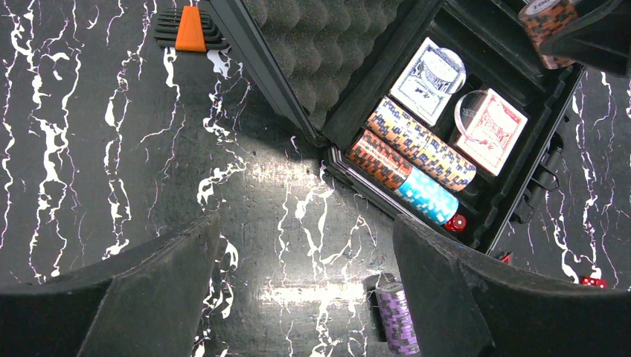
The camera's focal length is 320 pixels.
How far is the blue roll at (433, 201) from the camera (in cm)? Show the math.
Real size ≈ 6.6 cm
Edges: (405, 180), (452, 216)
Size in pixels = √((452 - 405)² + (216 - 180)²) = 59 px
Depth = focal length · real size / size in pixels = 320 · 6.6 / 59 = 35.8 cm
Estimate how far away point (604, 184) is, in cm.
45.6
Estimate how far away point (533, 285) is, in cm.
6.6
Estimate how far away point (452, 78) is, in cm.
38.4
